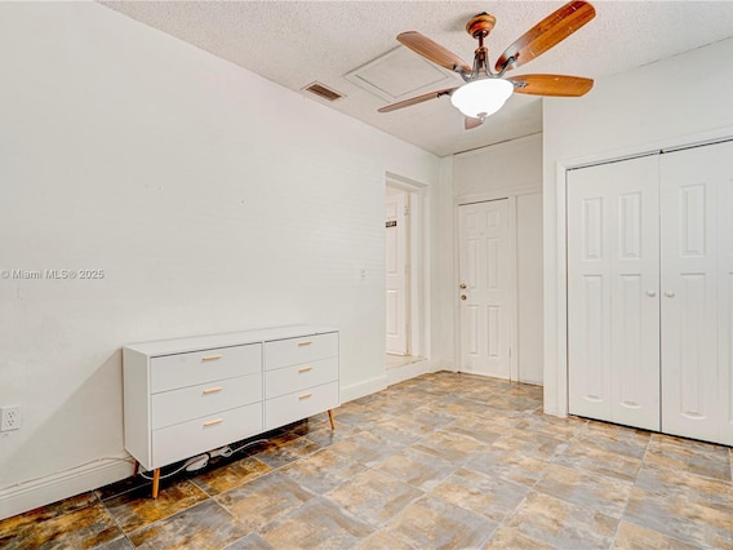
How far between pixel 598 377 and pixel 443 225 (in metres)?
2.38

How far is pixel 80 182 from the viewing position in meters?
1.96

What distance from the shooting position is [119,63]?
6.90 ft

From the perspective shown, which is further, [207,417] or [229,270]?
[229,270]

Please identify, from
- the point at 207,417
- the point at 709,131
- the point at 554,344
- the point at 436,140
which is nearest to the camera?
the point at 207,417

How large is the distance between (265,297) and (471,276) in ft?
8.70

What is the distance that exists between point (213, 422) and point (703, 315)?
3148mm

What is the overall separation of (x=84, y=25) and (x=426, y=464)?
3.07 m

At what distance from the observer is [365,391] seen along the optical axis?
3.67 m

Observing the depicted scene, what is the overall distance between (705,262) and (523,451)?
1.71m

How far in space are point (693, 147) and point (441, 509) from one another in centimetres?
278

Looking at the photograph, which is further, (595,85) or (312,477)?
(595,85)

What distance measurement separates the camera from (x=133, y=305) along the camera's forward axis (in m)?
2.14

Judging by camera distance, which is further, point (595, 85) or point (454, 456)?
point (595, 85)

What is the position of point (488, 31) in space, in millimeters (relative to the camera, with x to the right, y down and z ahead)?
(689, -1382, 2220)

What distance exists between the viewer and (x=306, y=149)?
125 inches

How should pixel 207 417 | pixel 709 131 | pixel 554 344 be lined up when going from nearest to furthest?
pixel 207 417 < pixel 709 131 < pixel 554 344

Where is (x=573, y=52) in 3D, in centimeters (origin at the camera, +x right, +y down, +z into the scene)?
(136, -147, 260)

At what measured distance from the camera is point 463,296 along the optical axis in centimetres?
465

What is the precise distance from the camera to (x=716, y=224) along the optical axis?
2562 millimetres

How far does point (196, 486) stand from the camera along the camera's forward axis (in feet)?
6.68

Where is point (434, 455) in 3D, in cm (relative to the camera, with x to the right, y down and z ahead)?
(42, 112, 242)

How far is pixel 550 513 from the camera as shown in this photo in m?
1.82
